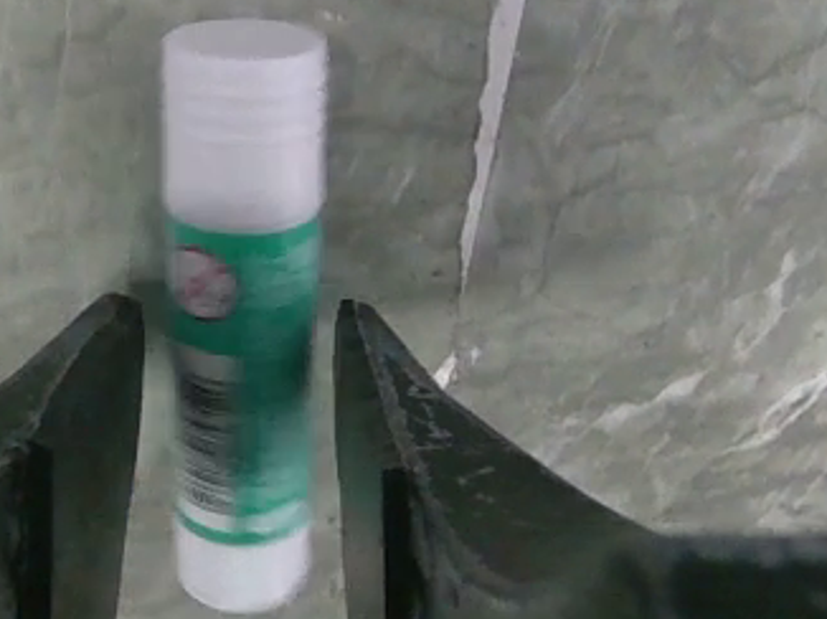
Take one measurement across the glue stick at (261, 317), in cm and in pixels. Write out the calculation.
Actual size ≈ 1.8 cm
Endpoints: (171, 317), (313, 317)
Size in the image = 313 - 171 = 142 px
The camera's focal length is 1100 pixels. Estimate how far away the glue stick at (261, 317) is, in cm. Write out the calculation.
Depth = focal length × actual size / size in the image = 1100 × 1.8 / 142 = 13.9 cm
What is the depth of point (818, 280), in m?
0.175
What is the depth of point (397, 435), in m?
0.095
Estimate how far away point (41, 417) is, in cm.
9.8
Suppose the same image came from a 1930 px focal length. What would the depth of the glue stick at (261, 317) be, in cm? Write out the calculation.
Depth = focal length × actual size / size in the image = 1930 × 1.8 / 142 = 24.5 cm
